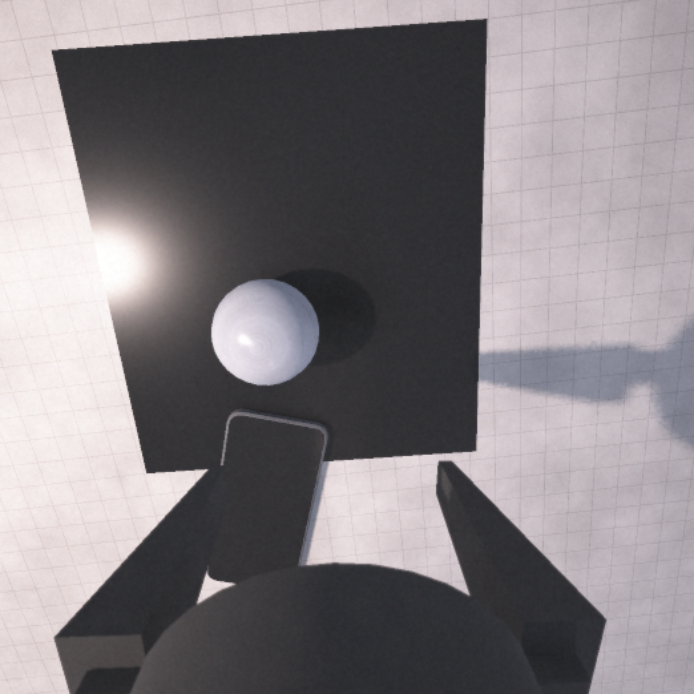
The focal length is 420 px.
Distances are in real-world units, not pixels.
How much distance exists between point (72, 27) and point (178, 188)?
102 millimetres

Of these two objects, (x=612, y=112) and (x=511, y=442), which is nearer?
(x=612, y=112)

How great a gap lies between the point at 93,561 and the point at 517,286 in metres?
0.40

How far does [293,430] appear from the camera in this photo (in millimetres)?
307

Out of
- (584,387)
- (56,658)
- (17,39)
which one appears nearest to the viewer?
(17,39)

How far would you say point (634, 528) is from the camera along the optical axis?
13.80 inches

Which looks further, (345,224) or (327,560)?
(327,560)

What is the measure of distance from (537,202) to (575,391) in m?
0.14

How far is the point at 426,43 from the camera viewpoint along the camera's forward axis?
0.25 meters

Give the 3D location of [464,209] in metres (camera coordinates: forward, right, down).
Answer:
(0.275, 0.077, -0.090)

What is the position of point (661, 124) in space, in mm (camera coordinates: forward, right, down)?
(264, 196, -139)

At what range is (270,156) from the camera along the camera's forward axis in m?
0.26

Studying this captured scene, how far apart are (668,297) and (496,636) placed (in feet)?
1.02

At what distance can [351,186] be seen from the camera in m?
0.27

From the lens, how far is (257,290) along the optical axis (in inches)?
9.34

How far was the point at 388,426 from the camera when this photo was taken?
31.8 cm

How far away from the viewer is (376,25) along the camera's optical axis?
0.24 metres
